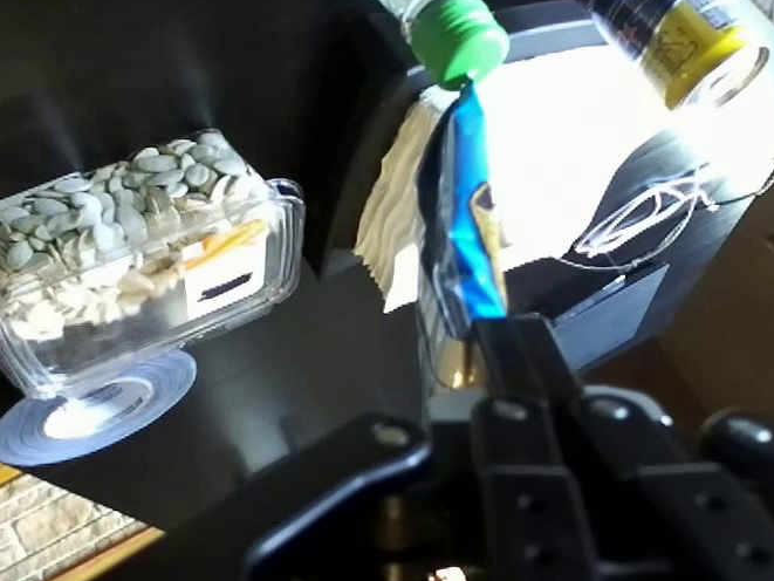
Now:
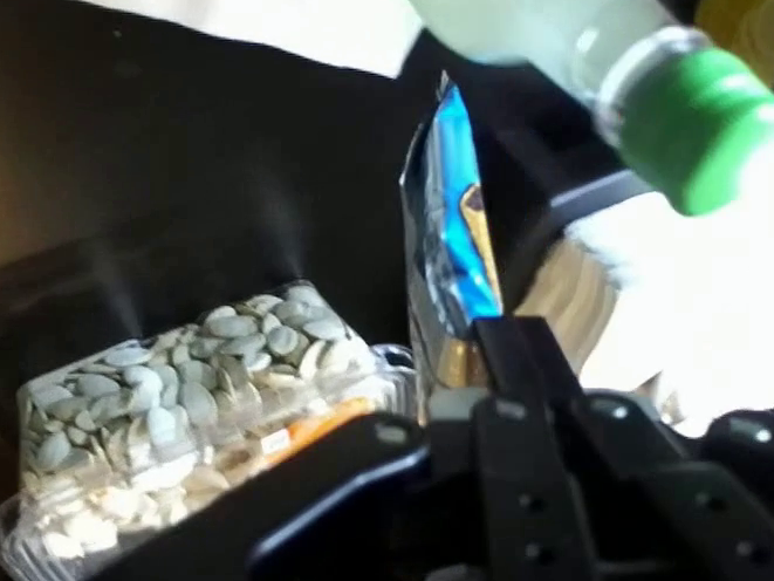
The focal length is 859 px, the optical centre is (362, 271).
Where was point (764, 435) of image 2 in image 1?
on the gripper
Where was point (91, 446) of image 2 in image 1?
[49, 251]
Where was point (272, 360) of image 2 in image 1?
[188, 189]
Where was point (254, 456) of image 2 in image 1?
[176, 263]
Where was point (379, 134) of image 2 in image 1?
[275, 12]
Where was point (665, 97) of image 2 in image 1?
[435, 21]
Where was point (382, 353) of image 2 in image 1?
[274, 185]
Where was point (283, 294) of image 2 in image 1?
[197, 139]
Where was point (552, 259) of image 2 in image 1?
[410, 117]
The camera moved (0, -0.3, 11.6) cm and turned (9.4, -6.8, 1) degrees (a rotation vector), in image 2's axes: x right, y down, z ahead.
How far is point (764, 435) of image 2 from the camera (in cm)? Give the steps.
In image 1: it moves with the camera, so can't triangulate
Depth ≈ 11.8 cm
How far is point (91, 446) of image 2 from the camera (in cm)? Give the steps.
In image 1: (49, 251)
Lens distortion: small
Without the rotation = (49, 251) rotated by (-9.4, 6.8, -1) degrees = (159, 396)
Parallax in x = 159 - 91 = 68 px
Pixels from centre = 159 - 362 = -203 px
Depth = (focal length · move right - pixels from centre · move ahead) / parallax = (859 · 0 - (-203) · 11.6) / 68 = (0 - (-2354.8)) / 68 = 2354.8 / 68 = 34.6 cm
